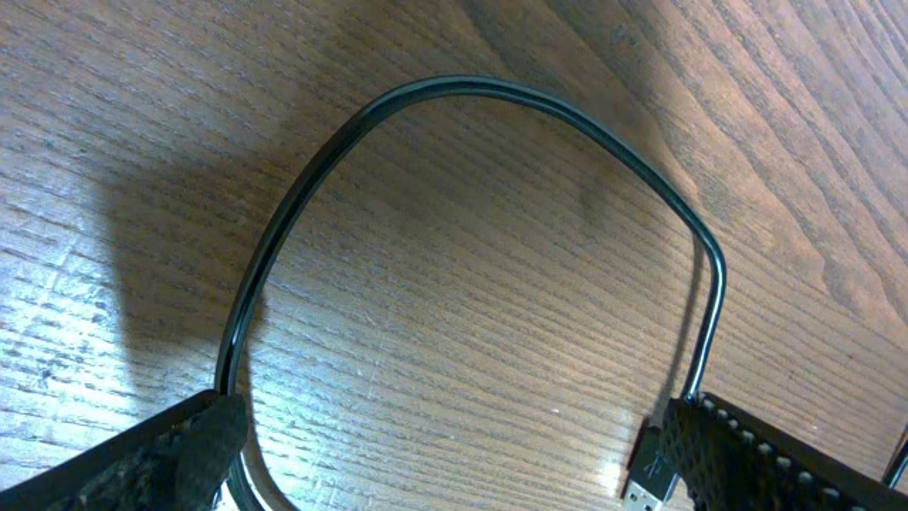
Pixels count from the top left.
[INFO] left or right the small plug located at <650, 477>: right
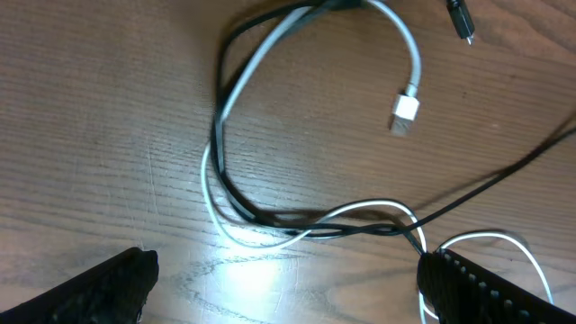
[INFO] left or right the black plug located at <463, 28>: right
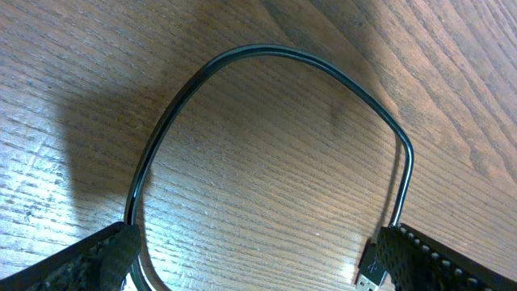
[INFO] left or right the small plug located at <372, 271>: right
